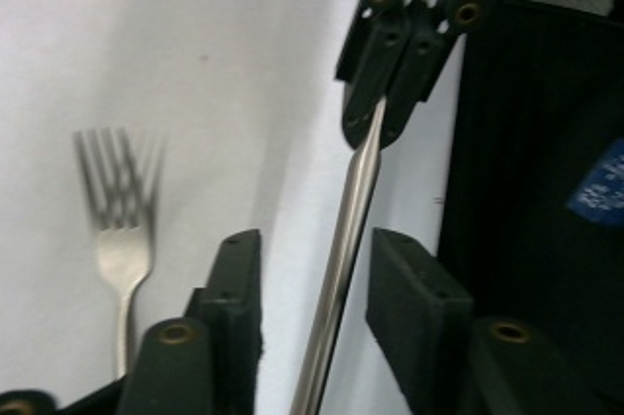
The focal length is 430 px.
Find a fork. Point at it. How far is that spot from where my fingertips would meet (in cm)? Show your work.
Where the fingertips would meet: pixel (317, 263), depth ~ 11.4 cm
Fork: pixel (122, 208), depth ~ 18.0 cm
Ahead = object depth - fingertip depth = 18.0 - 11.4 = 6.6 cm
Right of the fingertips ~ -7.7 cm
Down from the fingertips ~ -1.9 cm
Total distance = sqrt(ahead**2 + right**2 + down**2) = sqrt(6.6**2 + (-7.7)**2 + (-1.9)**2) = 10.3 cm
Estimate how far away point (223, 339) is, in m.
0.075
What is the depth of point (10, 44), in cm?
19.2
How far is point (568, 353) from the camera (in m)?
0.186
